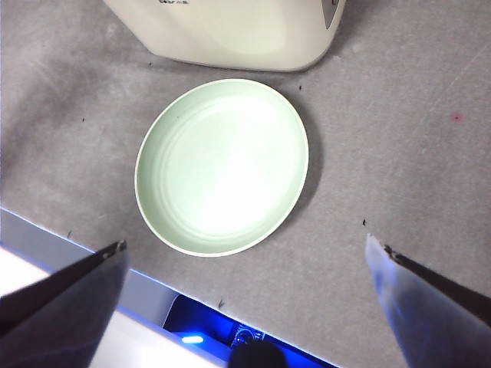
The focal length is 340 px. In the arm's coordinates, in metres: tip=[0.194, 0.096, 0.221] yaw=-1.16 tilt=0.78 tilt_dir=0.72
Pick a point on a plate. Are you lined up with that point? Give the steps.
Plate: pixel (220, 172)
Going straight down, the gripper lands at: (313, 288)
Gap right in the image: about -0.094 m
Gap up in the image: about 0.123 m
Image right, in the arm's axes = (cos(yaw), sin(yaw)) = (cos(-1.16), sin(-1.16)) = (0.399, -0.917)
Image up, in the arm's axes = (-sin(yaw), cos(yaw)) = (0.917, 0.399)
Move = gap right * image right + gap up * image up = -0.094 * (0.399, -0.917) + 0.123 * (0.917, 0.399) = (0.075, 0.135) m
Goal = tip + move = (0.194, 0.096) + (0.075, 0.135) = (0.269, 0.231) m
Distance to move = sqrt(0.075^2 + 0.135^2) = 0.154 m
Lined up (within 0.02 m)? 0.154 >= 0.02, so no
